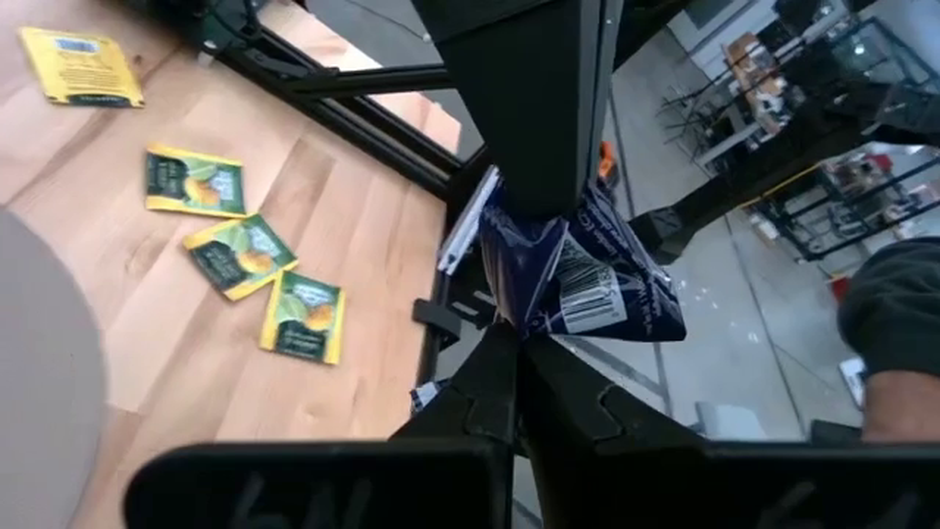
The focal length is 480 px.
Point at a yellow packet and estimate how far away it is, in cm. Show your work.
Pixel: (240, 254)
Opposite edges: (205, 274), (272, 231)
Apparent size = sqrt((272 - 205)^2 + (274 - 231)^2) = 80 px
Real size ≈ 7.0 cm
Depth = focal length * real size / apparent size = 480 * 7.0 / 80 = 42.0 cm
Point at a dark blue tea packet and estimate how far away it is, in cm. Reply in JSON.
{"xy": [605, 293], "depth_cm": 10.0}
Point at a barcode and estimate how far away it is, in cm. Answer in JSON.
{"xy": [69, 44], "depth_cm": 39.8}
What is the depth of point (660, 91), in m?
4.912
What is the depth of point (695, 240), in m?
3.751
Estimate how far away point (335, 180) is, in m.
0.521
